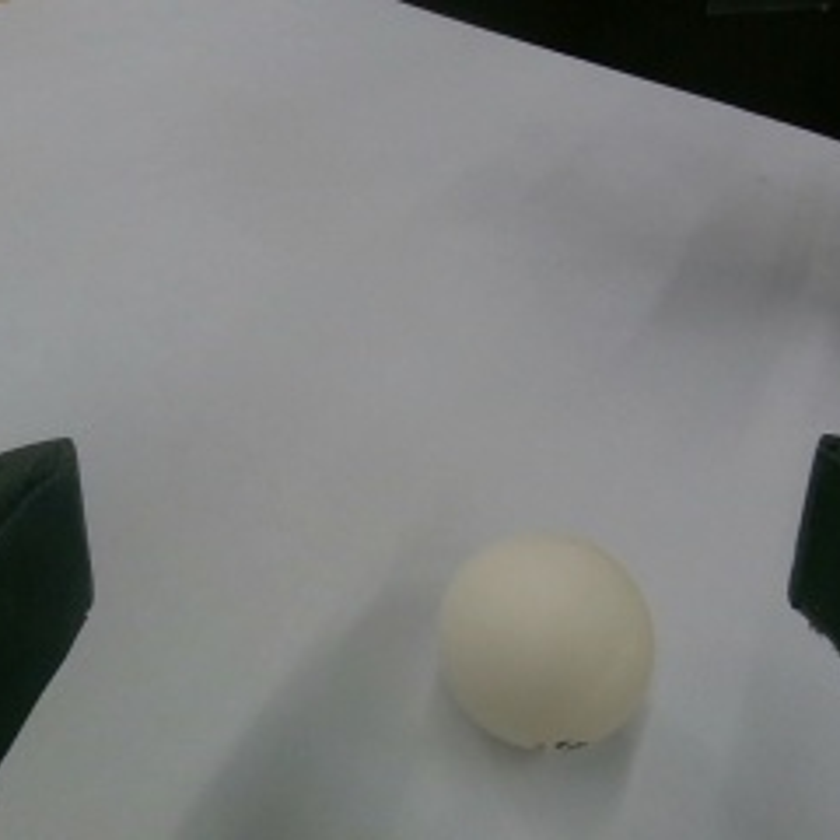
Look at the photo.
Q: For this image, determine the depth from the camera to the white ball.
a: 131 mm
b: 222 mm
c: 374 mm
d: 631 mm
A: a
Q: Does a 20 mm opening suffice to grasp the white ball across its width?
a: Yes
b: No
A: b
